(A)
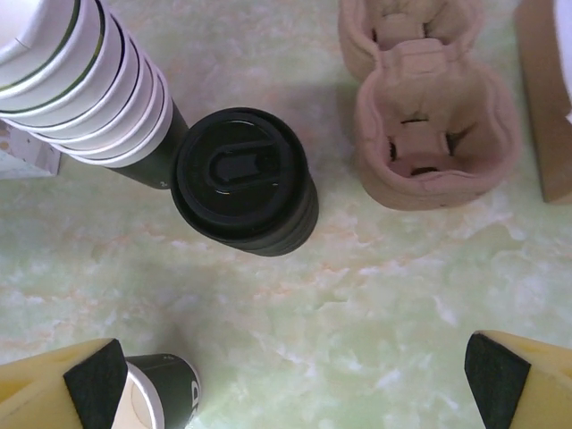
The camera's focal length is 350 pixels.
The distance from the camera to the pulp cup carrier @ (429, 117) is 28.8 cm.
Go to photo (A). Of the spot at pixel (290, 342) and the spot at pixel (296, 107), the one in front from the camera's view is the spot at pixel (290, 342).
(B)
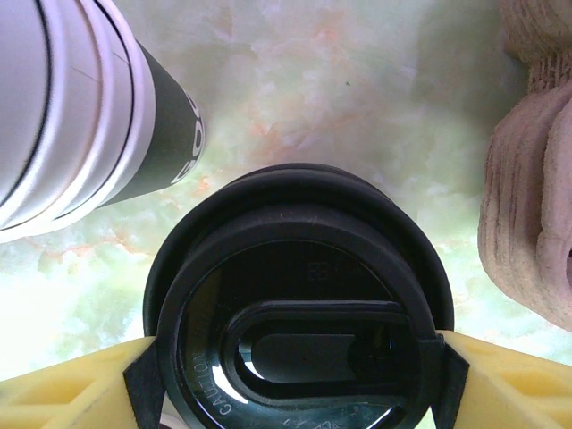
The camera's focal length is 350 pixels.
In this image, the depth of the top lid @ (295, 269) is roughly 8.3 cm.
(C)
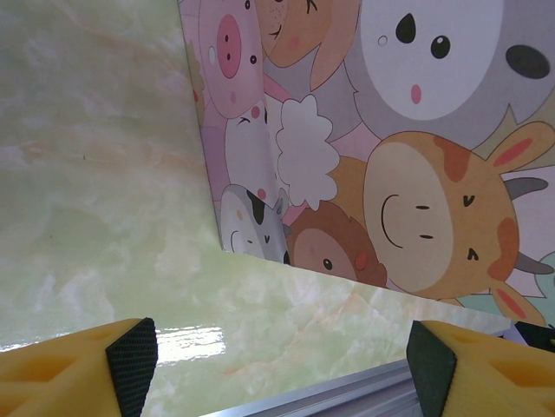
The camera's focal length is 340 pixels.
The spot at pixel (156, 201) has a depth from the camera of 18.3 cm.
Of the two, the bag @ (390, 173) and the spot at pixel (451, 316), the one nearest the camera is the bag @ (390, 173).
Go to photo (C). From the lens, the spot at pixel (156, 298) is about 18.6 cm away.
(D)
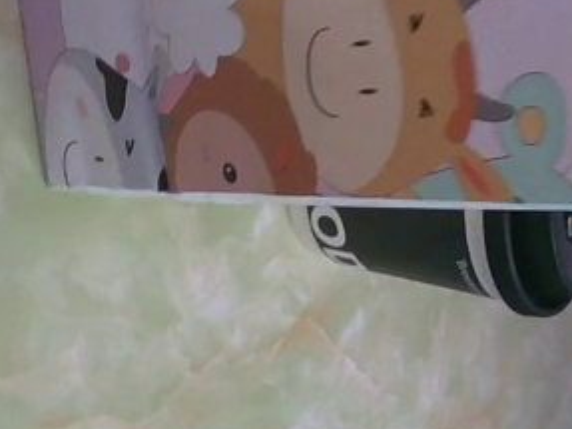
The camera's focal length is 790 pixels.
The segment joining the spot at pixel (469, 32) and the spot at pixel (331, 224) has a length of 19.2 cm.
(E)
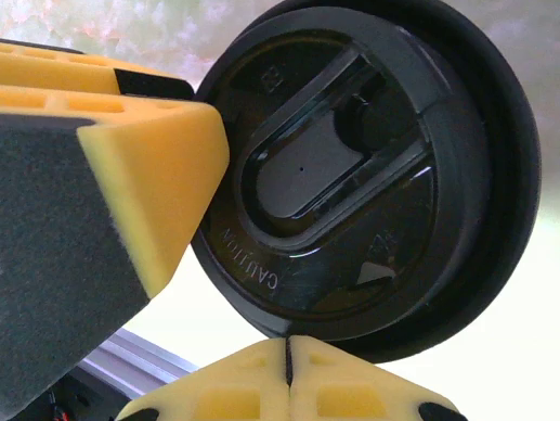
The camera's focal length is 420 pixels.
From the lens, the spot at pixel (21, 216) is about 6.2 cm away.
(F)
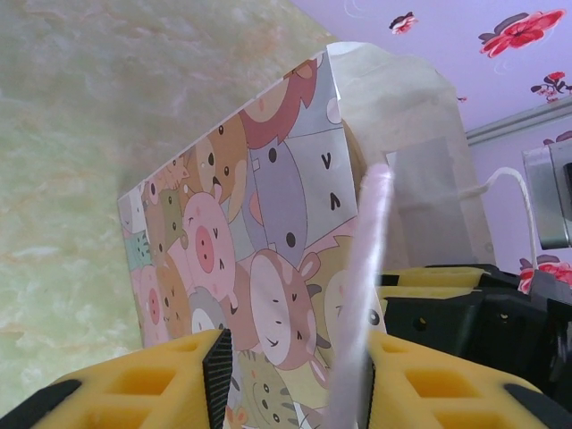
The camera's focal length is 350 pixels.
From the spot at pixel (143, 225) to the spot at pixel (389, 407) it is 26.3 cm.
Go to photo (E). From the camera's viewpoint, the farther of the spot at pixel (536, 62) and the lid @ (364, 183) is the spot at pixel (536, 62).
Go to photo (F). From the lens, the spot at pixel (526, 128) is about 81.9 cm away.
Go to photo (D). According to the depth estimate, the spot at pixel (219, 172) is 20.4 cm from the camera.
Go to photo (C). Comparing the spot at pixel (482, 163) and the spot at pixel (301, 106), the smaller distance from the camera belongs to the spot at pixel (482, 163).
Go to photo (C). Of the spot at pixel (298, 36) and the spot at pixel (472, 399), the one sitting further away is the spot at pixel (298, 36).
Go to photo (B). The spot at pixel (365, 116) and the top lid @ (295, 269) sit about 14.8 cm from each other.
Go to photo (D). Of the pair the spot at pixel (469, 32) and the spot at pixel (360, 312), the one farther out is the spot at pixel (360, 312).
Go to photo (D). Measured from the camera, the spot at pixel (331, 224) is 33.6 cm away.
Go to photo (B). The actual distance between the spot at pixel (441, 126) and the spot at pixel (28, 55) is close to 19.7 cm.
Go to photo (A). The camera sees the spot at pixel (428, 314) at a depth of 29.3 cm.
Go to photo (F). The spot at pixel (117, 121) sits 33.8 cm from the camera.
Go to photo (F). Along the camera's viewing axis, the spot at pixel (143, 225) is 28.7 cm out.
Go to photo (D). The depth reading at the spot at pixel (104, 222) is 27.5 cm.
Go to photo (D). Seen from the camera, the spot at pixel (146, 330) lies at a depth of 29.2 cm.
